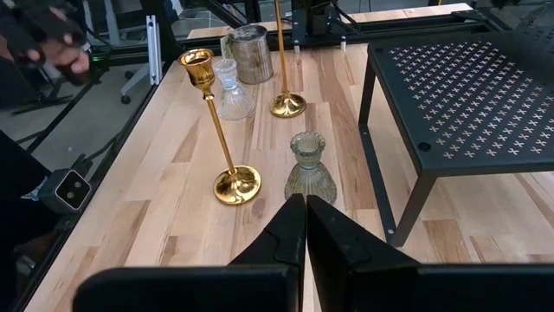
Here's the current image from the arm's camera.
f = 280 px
- Depth reading at the point at [135, 62] (cm)? Just the number.
= 72.8
- Find the depth of the point at [254, 234]. I need it in cm. Just the number.
= 34.3
- Along the viewing direction, how far away is the point at [495, 127] (cm)? Just the number.
= 23.3
- Need depth of the point at [193, 159] from the camera. I need it in cm. Just the number.
= 44.4
